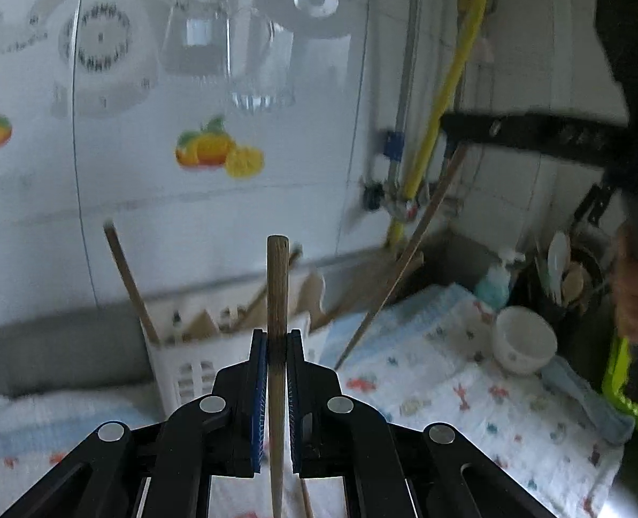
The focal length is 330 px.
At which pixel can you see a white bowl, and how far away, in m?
(521, 339), 0.494 m

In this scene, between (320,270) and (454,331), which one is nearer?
(320,270)

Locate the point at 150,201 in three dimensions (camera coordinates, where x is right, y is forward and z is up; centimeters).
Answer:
(-16.4, 29.0, 5.7)

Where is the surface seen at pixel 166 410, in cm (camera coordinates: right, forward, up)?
(-15.0, 28.3, -15.5)

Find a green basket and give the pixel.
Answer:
(623, 381)

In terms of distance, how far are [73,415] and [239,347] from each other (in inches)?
8.67

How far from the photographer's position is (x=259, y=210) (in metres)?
0.376

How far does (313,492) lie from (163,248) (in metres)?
0.297

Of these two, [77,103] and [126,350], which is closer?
[77,103]

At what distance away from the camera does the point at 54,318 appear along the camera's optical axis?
26.1 centimetres

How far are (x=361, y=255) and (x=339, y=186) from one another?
0.405 ft

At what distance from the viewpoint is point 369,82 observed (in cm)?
38.9

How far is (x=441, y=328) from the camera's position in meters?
0.546

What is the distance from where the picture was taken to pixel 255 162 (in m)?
0.346

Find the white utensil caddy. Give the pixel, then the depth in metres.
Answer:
(190, 371), 0.258 metres

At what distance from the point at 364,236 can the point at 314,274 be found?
173 mm

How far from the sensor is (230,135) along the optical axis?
1.029 feet

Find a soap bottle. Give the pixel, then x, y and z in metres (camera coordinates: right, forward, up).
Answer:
[494,279], at (0.320, 0.539, -0.038)

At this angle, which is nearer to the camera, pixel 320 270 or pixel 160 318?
pixel 160 318

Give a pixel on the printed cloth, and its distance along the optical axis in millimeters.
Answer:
[462, 403], 397 millimeters

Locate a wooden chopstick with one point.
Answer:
(276, 285)

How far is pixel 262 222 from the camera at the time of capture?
38.6 cm

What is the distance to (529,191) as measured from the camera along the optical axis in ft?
1.706
